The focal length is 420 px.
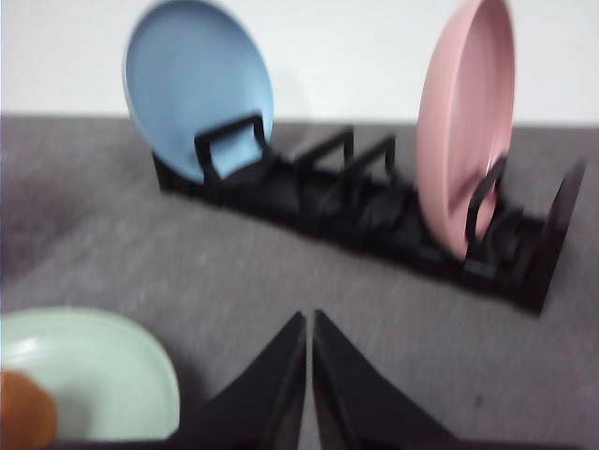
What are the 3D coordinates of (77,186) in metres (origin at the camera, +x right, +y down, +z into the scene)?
(-0.276, -0.045, 0.510)

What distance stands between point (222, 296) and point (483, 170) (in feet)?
0.875

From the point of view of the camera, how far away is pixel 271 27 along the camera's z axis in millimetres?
664

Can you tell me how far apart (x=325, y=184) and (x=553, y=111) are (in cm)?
42.3

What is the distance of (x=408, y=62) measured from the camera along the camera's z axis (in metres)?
0.660

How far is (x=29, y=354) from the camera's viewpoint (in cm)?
27.1

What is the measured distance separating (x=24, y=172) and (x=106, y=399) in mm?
427

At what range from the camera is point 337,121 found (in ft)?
2.332

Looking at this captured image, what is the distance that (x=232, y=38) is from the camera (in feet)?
1.632

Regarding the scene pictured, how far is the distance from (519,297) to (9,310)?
37.8 centimetres

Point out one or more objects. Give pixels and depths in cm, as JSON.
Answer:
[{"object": "potato", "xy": [23, 410], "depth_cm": 19.8}, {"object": "pink plate", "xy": [462, 122], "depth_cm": 35.8}]

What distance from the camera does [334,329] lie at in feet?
0.366

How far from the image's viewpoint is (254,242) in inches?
15.61

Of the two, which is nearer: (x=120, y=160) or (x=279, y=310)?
(x=279, y=310)

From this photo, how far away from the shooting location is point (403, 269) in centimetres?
35.5

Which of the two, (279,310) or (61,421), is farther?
(279,310)

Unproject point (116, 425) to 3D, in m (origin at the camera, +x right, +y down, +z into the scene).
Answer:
(-0.104, 0.110, 0.232)

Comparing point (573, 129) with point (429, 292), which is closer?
point (429, 292)
